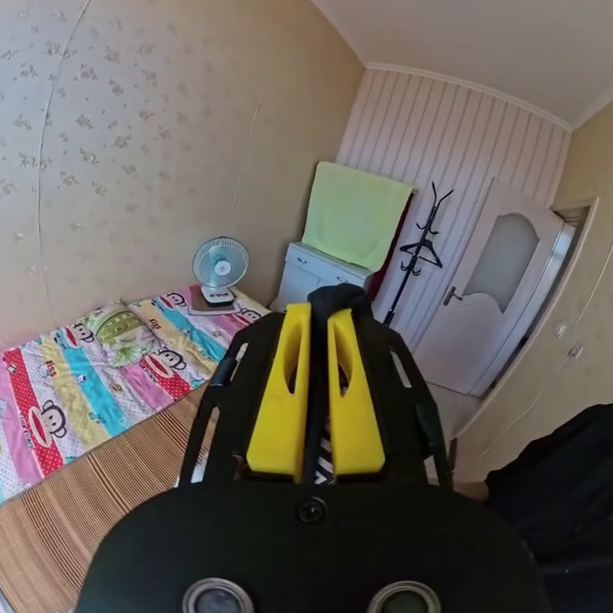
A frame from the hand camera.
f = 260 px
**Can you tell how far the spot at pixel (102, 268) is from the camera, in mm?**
1017 mm

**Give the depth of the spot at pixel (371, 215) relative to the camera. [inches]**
78 in

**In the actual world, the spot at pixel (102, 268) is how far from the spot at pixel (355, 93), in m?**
2.41 m

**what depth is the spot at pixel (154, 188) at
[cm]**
106 cm

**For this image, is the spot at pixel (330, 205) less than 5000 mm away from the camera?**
yes

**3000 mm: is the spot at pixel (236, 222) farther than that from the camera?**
no

